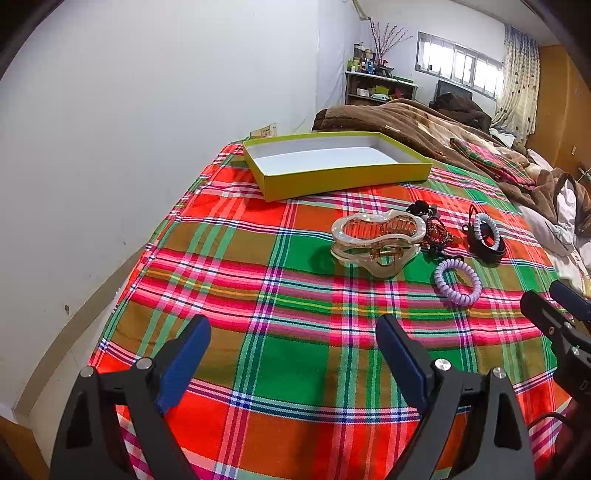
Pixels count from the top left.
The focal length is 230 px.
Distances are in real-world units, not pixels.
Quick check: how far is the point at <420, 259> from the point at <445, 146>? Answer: The distance is about 71.6cm.
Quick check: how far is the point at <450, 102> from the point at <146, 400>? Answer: The distance is about 257.4cm.
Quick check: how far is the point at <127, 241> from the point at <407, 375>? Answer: The distance is about 96.1cm.
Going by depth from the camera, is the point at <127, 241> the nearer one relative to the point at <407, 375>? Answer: No
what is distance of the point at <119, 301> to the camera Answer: Approximately 16.0cm.
